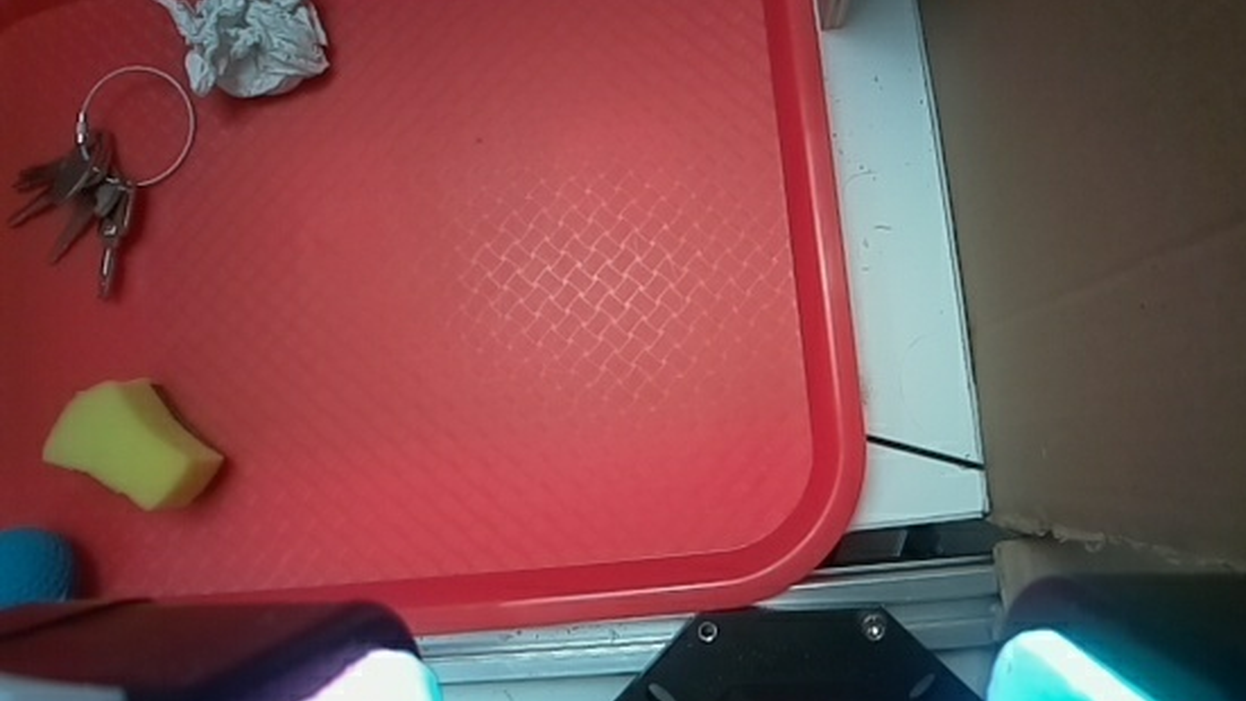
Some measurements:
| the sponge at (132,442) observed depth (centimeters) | 28 |
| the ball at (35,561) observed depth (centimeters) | 30 |
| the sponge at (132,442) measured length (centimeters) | 6 |
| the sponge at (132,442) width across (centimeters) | 4 |
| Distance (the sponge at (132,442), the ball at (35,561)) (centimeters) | 8 |
